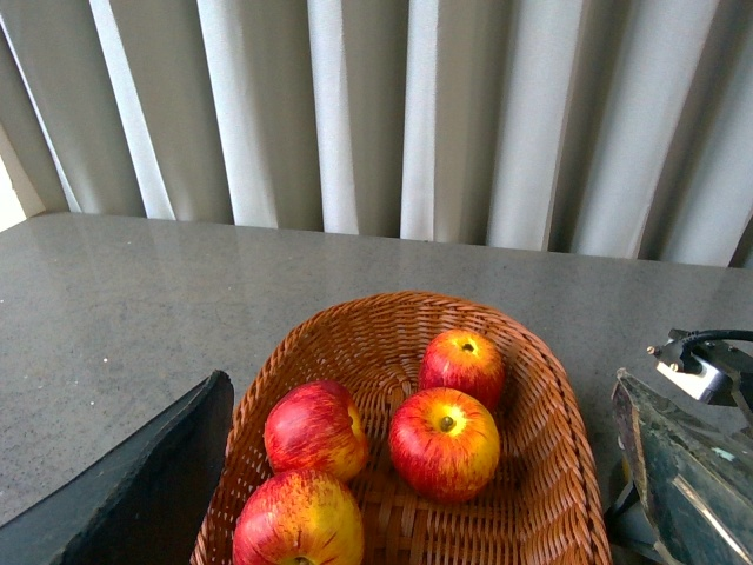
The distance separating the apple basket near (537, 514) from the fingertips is 258 millimetres.
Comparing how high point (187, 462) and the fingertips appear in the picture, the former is lower.
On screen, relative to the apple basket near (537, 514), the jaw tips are higher.
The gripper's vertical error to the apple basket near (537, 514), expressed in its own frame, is 211 millimetres down.
